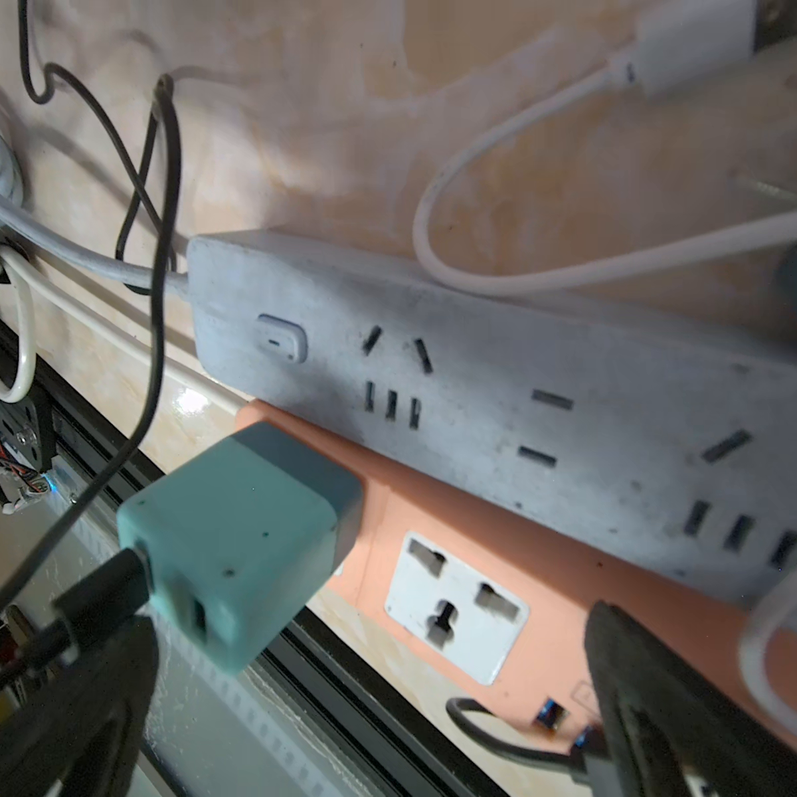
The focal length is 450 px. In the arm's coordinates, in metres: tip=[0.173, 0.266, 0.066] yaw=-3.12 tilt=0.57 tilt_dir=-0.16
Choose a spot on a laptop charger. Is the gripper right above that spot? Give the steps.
Laptop charger: pixel (239, 538)
Where the gripper would land: (432, 558)
Error right in the picture ≈ -0.033 m
Error up in the picture ≈ 0.016 m
Picture right, in the arm's axes = (cos(yaw), sin(yaw)) = (cos(-3.12), sin(-3.12)) = (-1.000, -0.022)
Picture up, in the arm's axes = (-sin(yaw), cos(yaw)) = (0.022, -1.000)
Move = error right × picture right + error up × picture up = -0.033 × (-1.000, -0.022) + 0.016 × (0.022, -1.000) = (0.033, -0.015) m
Goal = tip + move = (0.173, 0.266) + (0.033, -0.015) = (0.206, 0.251) m
Distance to move = √(0.033² + (-0.015)²) = 0.036 m
Lined up (within 0.02 m)? 0.036 ≥ 0.02, so no
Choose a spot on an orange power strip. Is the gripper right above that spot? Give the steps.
Orange power strip: pixel (506, 525)
Where the gripper would land: (432, 558)
Error right in the picture ≈ 0.015 m
Error up in the picture ≈ 0.012 m
Picture right, in the arm's axes = (cos(yaw), sin(yaw)) = (cos(-3.12), sin(-3.12)) = (-1.000, -0.022)
Picture up, in the arm's axes = (-sin(yaw), cos(yaw)) = (0.022, -1.000)
Move = error right × picture right + error up × picture up = 0.015 × (-1.000, -0.022) + 0.012 × (0.022, -1.000) = (-0.015, -0.012) m
Goal = tip + move = (0.173, 0.266) + (-0.015, -0.012) = (0.158, 0.254) m
Distance to move = √((-0.015)² + (-0.012)²) = 0.019 m
Lined up (within 0.02 m)? 0.019 < 0.02, so yes
